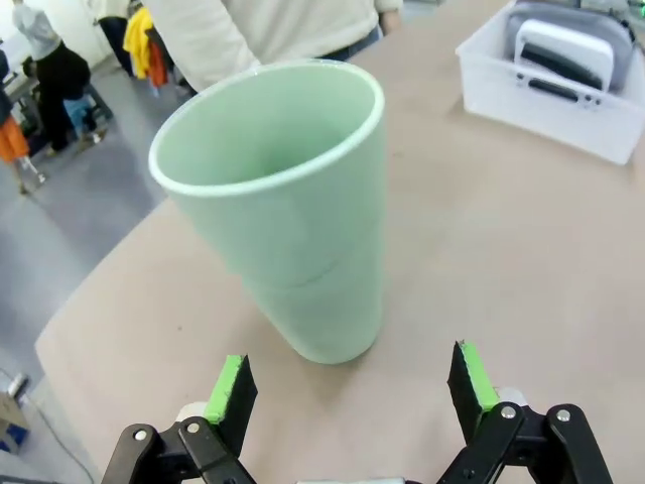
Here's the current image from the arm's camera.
(1) Does the pale green plastic cup at pixel column 292, row 222 lie farther from the camera than the point at column 593, row 396?
1. Yes
2. No
Solution: 2
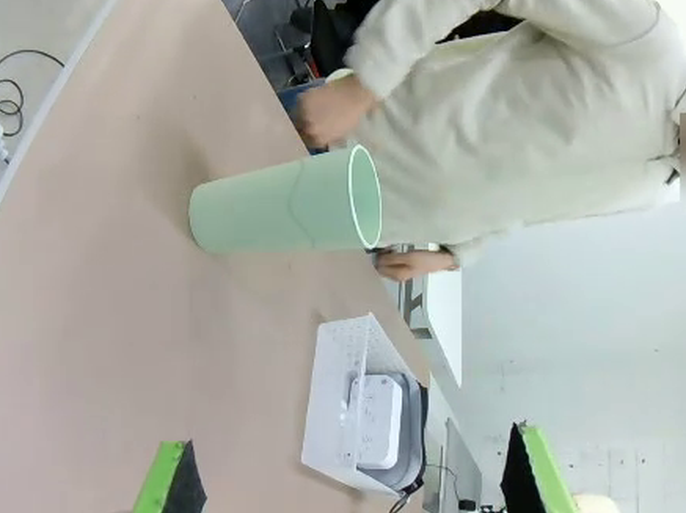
(2) Does the point at column 462, row 242 lie farther from the camera than the cup at pixel column 286, row 211?
1. Yes
2. No
Solution: 1
